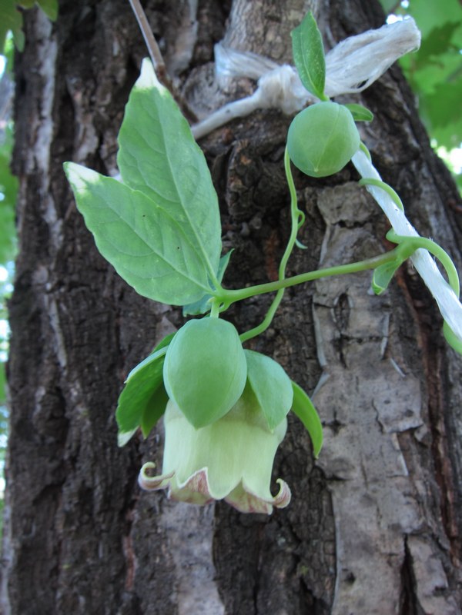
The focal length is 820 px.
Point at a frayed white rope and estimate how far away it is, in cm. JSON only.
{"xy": [287, 82], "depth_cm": 21.4}
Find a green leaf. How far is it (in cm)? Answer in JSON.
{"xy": [170, 165], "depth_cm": 17.8}
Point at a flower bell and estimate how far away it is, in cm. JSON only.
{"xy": [222, 458], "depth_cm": 16.8}
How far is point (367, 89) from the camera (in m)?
0.245
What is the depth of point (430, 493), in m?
0.202
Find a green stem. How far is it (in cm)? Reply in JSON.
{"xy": [286, 255], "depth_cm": 19.6}
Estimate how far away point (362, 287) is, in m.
0.213
